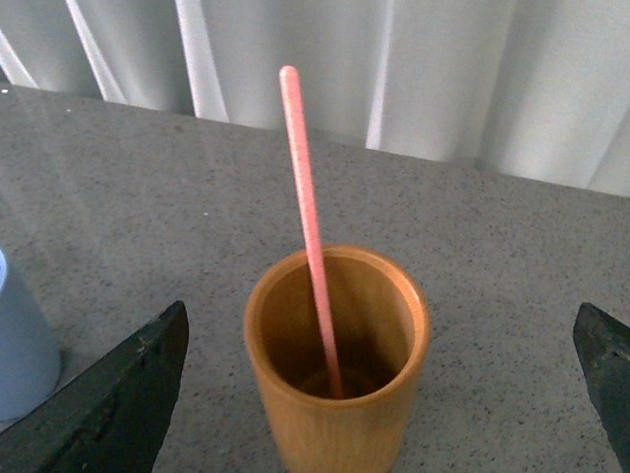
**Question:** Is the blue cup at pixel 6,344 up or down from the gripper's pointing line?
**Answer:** Down.

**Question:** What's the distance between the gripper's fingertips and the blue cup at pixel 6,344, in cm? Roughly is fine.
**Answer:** 25 cm.

